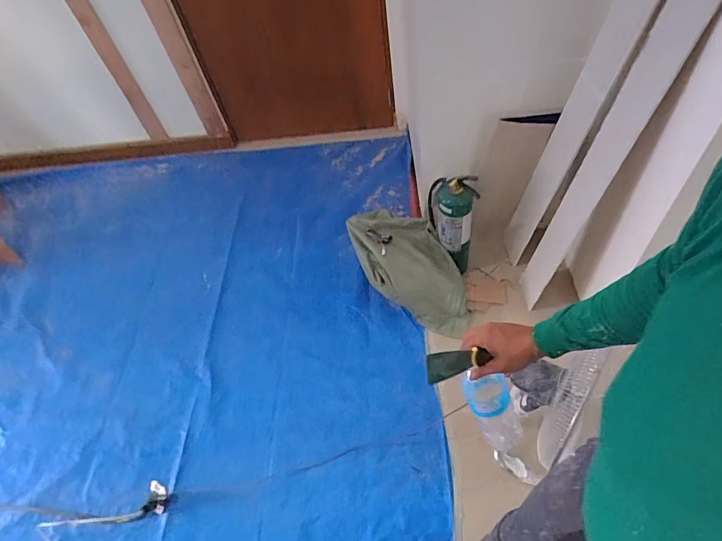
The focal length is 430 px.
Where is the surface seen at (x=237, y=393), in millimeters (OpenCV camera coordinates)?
(-473, 487, 1700)

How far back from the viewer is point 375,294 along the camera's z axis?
1.924 meters

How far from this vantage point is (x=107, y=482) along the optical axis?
152.0 cm

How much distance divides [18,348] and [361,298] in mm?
1427

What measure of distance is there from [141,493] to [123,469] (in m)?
0.127

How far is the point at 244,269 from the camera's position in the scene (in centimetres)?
206.0

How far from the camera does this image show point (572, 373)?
3.621ft

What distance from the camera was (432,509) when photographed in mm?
1350

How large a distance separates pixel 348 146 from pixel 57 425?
192.3 cm

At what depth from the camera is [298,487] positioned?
4.774ft

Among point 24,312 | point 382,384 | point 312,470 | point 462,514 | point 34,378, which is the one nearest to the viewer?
point 462,514

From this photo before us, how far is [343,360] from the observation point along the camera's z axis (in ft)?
5.788

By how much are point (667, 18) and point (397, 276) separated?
3.702 ft

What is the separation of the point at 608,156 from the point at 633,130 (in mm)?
90

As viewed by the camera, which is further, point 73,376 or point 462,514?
point 73,376

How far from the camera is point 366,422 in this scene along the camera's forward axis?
5.150ft

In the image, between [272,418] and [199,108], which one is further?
[199,108]

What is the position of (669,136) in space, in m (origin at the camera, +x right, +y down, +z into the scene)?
(0.748, -0.321, 0.999)

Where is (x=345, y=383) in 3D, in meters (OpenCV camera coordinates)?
(-0.057, 0.455, 1.688)

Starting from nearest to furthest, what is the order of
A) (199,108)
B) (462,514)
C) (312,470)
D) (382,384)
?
1. (462,514)
2. (312,470)
3. (382,384)
4. (199,108)

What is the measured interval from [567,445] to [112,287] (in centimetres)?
218.1

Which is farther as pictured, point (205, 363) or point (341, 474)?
point (205, 363)

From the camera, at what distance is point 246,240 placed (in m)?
2.128
